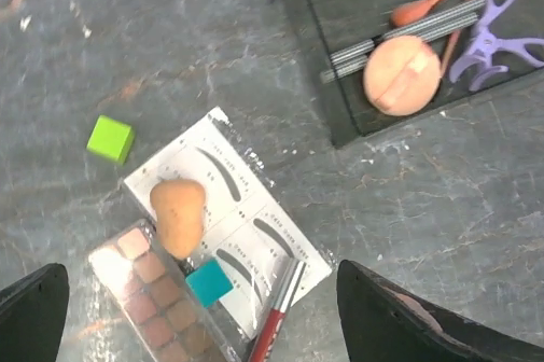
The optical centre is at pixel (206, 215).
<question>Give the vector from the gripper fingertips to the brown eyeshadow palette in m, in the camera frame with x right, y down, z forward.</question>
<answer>(-0.048, 0.022, 0.190)</answer>
